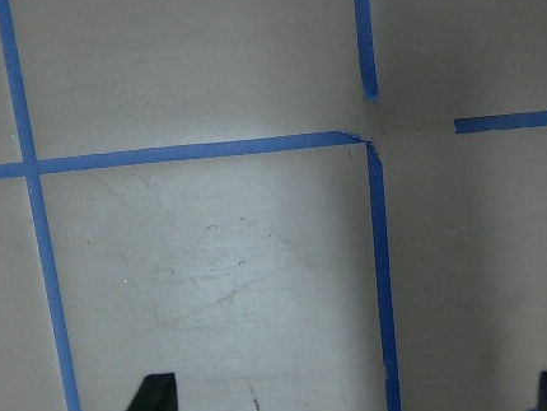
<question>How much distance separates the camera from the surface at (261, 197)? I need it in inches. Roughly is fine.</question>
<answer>16 in</answer>
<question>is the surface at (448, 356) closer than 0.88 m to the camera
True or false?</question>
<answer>true</answer>
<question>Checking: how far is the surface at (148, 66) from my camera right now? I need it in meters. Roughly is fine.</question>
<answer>0.40 m</answer>
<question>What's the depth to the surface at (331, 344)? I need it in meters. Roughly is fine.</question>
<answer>0.44 m</answer>
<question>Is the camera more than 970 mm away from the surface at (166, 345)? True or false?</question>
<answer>false</answer>
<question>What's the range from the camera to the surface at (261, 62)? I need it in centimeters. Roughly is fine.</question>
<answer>39 cm</answer>
